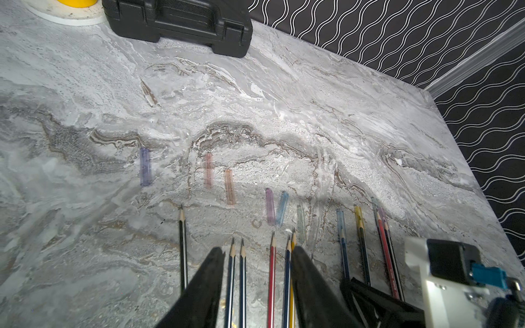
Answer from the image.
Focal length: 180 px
Determine whether the gripper is lined up with the red pencil @ [272, 245] to a tolerance of 5 cm. Answer yes or no.
=> No
Along the approach direction, how far must the gripper still advance to reach the red pencil @ [272, 245]?
=> That'd be 10 cm.
